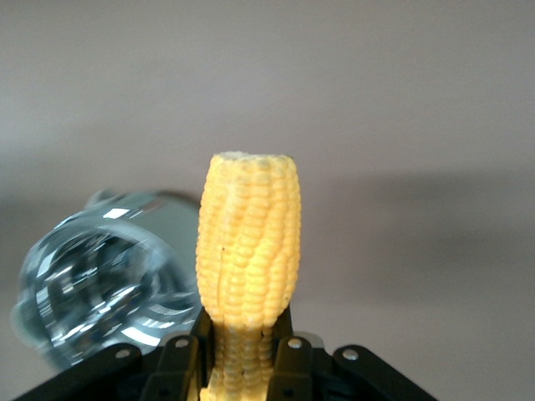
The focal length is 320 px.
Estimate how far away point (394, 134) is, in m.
0.384
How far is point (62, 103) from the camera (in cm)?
46.5
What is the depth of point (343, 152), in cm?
40.1
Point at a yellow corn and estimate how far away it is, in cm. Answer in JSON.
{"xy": [250, 242], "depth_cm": 12.5}
